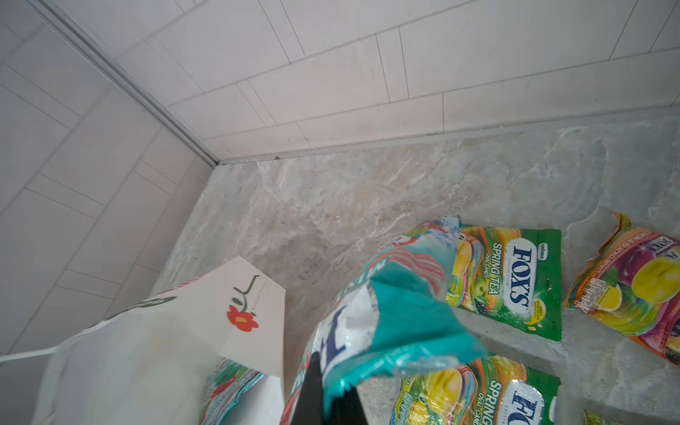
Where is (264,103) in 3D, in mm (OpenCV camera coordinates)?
(-155, -283, 577)

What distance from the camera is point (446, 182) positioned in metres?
0.433

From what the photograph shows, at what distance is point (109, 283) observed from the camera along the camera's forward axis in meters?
0.626

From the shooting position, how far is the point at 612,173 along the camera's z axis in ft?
1.102

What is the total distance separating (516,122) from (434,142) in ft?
0.460

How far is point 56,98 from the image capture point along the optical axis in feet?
1.741

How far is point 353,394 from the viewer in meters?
0.070

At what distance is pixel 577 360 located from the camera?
0.887ft

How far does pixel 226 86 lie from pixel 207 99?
0.288 ft

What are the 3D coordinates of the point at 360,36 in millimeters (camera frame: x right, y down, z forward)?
(55, -300, 397)

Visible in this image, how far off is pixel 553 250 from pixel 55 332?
96.6 centimetres

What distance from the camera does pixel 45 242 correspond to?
0.529 metres

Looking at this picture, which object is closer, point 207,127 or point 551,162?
point 551,162

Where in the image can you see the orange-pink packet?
[633,287]

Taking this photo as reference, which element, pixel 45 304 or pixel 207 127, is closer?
pixel 45 304

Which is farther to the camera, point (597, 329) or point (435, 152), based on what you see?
point (435, 152)

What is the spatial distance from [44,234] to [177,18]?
1.697 feet

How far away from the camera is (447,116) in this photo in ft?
1.559
